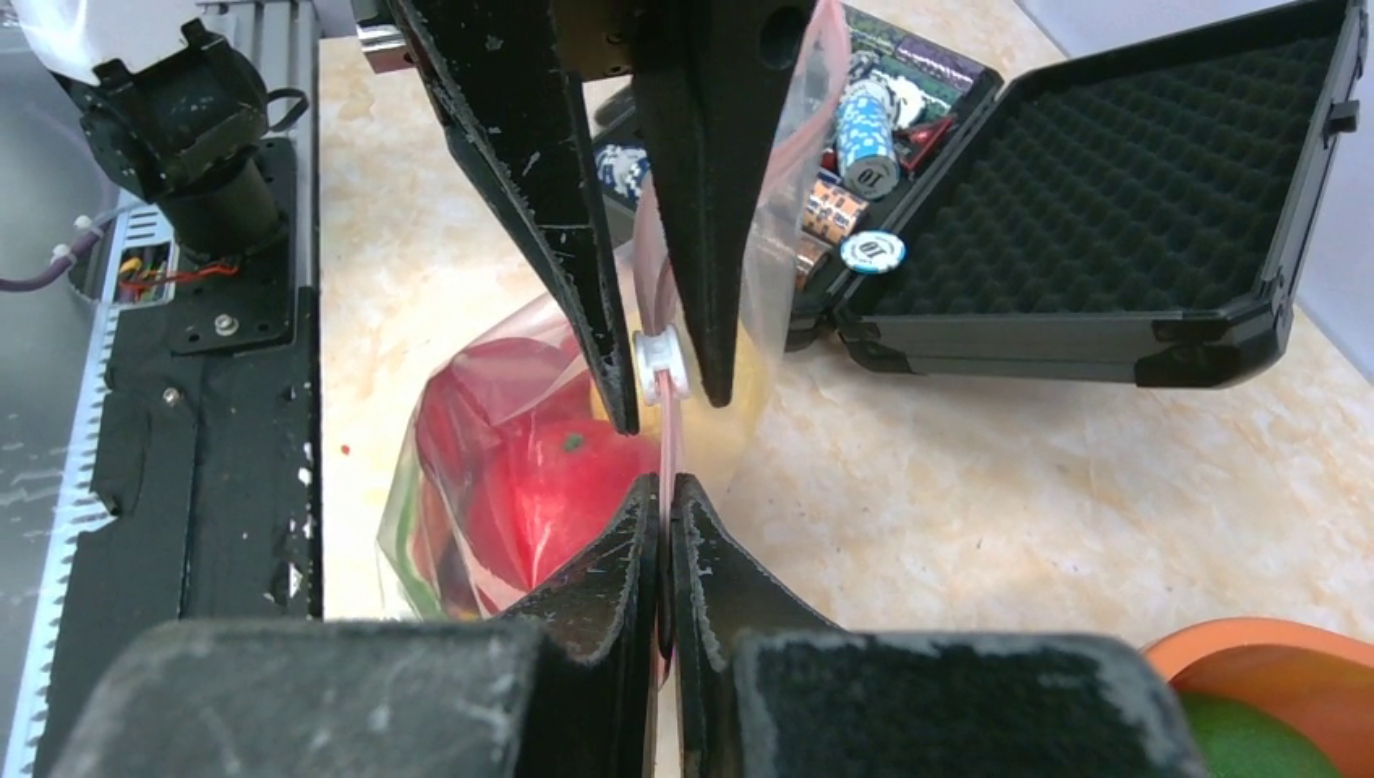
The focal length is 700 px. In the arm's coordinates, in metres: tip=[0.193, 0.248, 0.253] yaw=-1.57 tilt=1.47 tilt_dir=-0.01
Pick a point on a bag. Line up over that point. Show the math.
Bag: at (517, 465)
Going straight down, the gripper lands at: (629, 709)
Gap right in the image: about -0.043 m
Gap up in the image: about 0.037 m
Image right, in the arm's axes = (cos(yaw), sin(yaw)) = (cos(-1.57), sin(-1.57)) = (0.001, -1.000)
Image up, in the arm's axes = (-sin(yaw), cos(yaw)) = (1.000, 0.001)
Move = gap right * image right + gap up * image up = -0.043 * (0.001, -1.000) + 0.037 * (1.000, 0.001) = (0.037, 0.043) m
Goal = tip + move = (0.193, 0.248) + (0.037, 0.043) = (0.230, 0.291) m
Distance to move = sqrt(0.037^2 + 0.043^2) = 0.057 m
Lined up before moving (within 0.02 m)? 0.057 >= 0.02, so no
